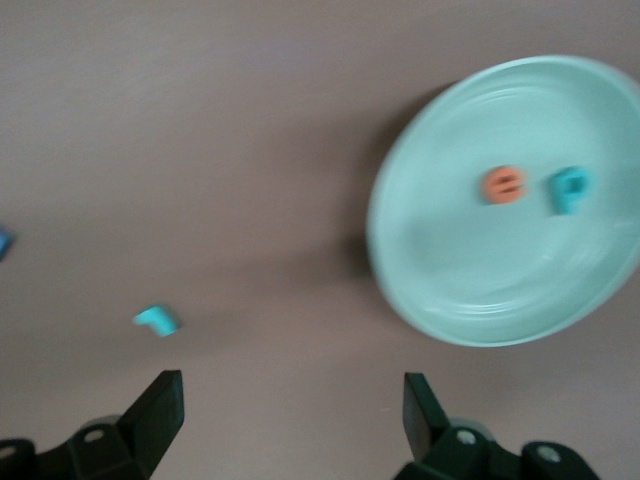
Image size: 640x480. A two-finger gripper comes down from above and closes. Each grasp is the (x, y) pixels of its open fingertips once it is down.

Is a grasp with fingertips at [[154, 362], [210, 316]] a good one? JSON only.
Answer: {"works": false, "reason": "misses"}

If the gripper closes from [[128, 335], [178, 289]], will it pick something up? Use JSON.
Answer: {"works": true}

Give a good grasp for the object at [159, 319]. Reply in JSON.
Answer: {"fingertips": [[140, 332], [177, 305]]}

